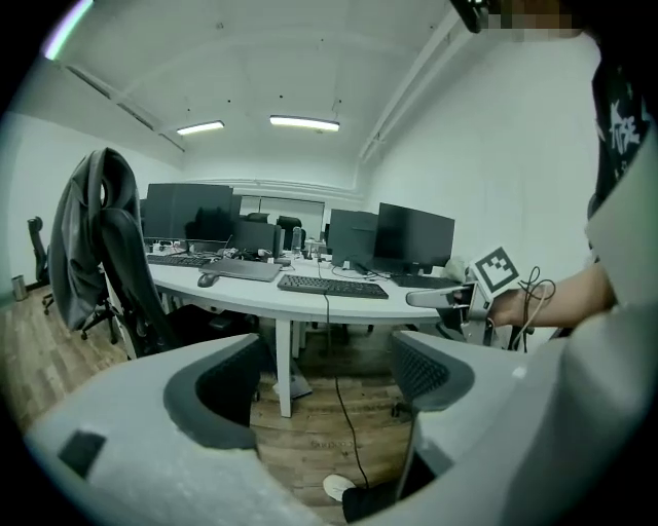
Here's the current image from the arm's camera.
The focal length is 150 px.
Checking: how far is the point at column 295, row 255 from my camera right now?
That's 133.2 cm.
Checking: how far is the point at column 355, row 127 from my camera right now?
That's 281.7 cm.
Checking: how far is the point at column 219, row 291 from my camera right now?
That's 47.3 cm.
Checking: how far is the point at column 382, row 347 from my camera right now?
That's 136.5 cm.
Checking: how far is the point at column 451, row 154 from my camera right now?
That's 124.7 cm.
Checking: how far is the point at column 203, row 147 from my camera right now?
That's 285.8 cm.
